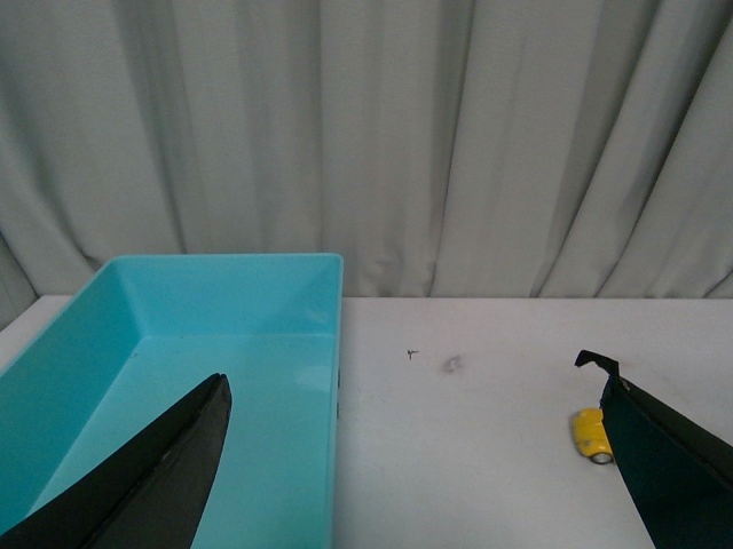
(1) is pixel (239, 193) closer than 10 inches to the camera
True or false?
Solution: False
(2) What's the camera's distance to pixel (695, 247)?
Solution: It's 551 millimetres away.
